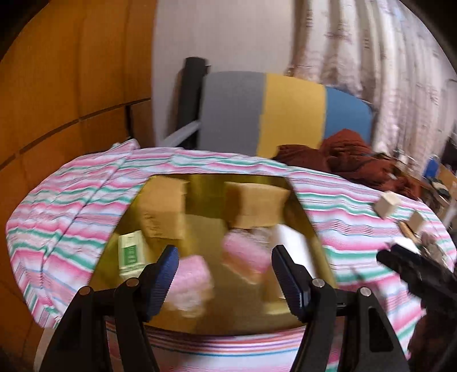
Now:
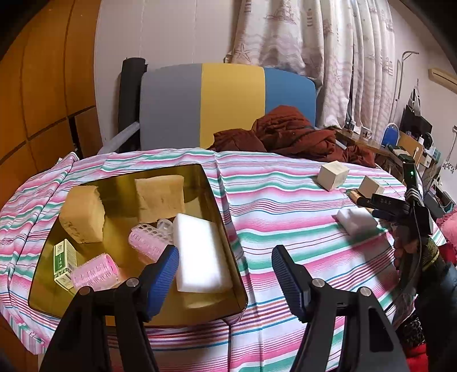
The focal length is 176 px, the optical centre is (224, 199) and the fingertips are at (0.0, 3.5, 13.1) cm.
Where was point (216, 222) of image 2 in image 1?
[307, 236]
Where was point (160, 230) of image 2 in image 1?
[258, 237]
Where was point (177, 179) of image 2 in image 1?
[282, 191]
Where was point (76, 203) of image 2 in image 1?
[161, 195]
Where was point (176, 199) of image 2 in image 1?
[276, 210]
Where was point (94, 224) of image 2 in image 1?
[180, 220]
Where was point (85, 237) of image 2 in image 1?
[164, 233]
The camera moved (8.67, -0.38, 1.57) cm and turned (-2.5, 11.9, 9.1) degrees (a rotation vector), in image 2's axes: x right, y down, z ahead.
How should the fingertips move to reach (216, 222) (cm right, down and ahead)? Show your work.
Match in image 1: (307, 236)
Lens distortion: too large to triangulate
Estimated depth ≈ 22.7 cm
Right of the camera = (x - centre x) · depth / focal length = (216 - 224) · 22.7 / 176 = -1.0 cm
Down from the camera = (y - centre y) · depth / focal length = (222 - 199) · 22.7 / 176 = 3.0 cm
From the fingertips = (right, down, depth) - fingertips = (-1.0, 3.0, 22.7) - (0.0, 3.5, 13.1) = (-1.0, -0.5, 9.6) cm
Would the fingertips close on that exact spot? no
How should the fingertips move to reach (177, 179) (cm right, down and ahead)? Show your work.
Match in image 1: (282, 191)
Lens distortion: too large to triangulate
Estimated depth ≈ 22.9 cm
Right of the camera ≈ -6.4 cm
Down from the camera ≈ -2.7 cm
From the fingertips = (right, down, depth) - fingertips = (-6.4, -2.7, 22.9) - (0.0, 3.5, 13.1) = (-6.4, -6.2, 9.8) cm
Would the fingertips close on that exact spot? no
